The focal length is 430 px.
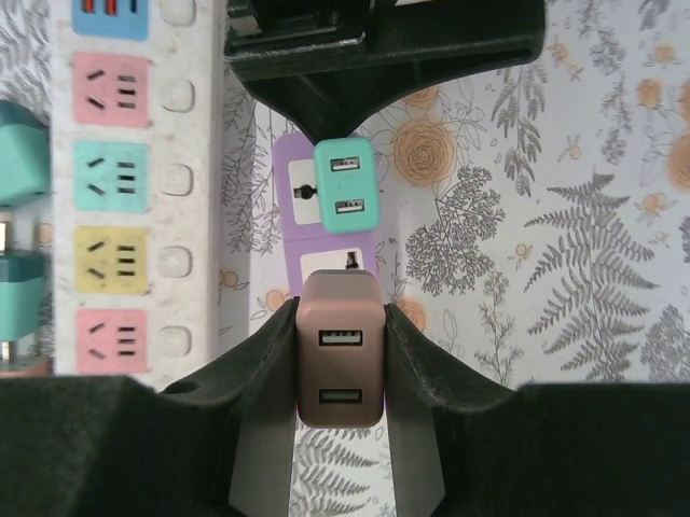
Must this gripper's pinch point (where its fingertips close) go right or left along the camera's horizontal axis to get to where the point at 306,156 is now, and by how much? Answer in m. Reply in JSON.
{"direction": "left", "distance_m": 0.020}

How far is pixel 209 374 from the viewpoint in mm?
83

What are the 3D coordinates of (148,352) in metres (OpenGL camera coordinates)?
(-0.104, -0.050, -0.220)

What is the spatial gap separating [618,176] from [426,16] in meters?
0.225

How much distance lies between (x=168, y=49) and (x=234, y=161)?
0.065 m

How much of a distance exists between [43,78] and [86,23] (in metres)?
0.050

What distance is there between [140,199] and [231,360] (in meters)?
0.153

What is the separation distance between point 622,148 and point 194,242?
0.920ft

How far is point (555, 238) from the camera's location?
28.2cm

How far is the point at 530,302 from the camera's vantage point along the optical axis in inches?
11.17

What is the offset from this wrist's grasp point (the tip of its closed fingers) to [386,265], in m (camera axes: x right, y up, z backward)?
(0.026, 0.014, -0.117)

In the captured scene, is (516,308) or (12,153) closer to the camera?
(12,153)

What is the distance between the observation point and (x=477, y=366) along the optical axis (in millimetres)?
282

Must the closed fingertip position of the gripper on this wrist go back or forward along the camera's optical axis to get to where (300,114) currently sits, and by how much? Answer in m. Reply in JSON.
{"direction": "forward", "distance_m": 0.036}

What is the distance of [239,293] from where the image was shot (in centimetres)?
25.4

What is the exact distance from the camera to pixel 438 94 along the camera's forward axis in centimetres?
26.1

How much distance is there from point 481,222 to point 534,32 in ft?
0.543

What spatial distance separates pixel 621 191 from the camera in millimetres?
286

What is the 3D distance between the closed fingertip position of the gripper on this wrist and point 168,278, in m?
0.114

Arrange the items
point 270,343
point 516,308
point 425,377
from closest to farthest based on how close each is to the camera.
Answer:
point 425,377
point 270,343
point 516,308

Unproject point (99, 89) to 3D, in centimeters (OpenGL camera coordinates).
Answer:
(-12.1, 8.2, -20.5)

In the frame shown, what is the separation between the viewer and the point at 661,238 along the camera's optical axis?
29.4 centimetres

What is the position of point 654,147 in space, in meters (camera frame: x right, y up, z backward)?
(0.210, 0.075, -0.287)

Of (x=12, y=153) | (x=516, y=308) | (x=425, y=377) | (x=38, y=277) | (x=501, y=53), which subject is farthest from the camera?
(x=516, y=308)

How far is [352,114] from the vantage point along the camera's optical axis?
184mm

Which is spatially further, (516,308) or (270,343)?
(516,308)
